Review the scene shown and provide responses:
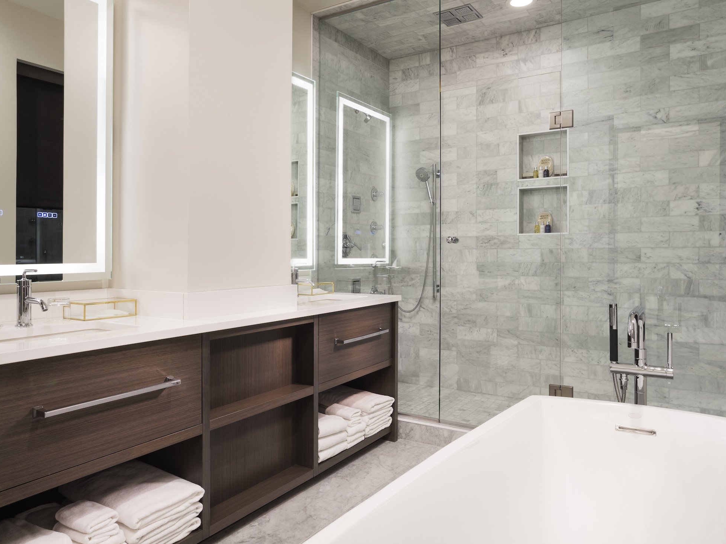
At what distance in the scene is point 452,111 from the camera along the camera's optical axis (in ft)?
10.4

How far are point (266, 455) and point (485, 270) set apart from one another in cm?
160

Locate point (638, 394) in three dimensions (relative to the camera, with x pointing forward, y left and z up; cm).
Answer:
(202, -103, -46)

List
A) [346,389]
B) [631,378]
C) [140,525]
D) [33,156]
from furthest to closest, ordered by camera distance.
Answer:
[346,389], [631,378], [33,156], [140,525]

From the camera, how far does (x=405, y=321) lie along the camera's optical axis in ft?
10.5

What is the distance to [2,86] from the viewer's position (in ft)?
5.64

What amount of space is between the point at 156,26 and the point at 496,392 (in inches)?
98.2

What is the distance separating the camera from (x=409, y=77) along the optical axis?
3.21m

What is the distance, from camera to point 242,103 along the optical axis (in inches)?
85.5

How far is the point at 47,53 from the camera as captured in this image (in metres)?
1.85

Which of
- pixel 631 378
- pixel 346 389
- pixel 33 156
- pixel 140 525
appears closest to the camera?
pixel 140 525

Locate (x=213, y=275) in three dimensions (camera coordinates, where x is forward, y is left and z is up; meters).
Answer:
(2.03, 0.60, -0.01)

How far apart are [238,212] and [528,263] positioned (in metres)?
1.60

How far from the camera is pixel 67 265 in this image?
1.94m

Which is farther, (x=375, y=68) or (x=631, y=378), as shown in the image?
(x=375, y=68)

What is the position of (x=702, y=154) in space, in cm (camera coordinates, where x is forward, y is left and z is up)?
(235, -147, 51)

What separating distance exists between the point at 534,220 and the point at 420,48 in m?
1.26

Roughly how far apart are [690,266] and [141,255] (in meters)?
2.35

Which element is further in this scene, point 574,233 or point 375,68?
point 375,68

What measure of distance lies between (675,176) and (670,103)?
333 mm

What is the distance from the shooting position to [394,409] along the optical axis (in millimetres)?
3037

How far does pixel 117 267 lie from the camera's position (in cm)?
212

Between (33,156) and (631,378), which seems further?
(631,378)
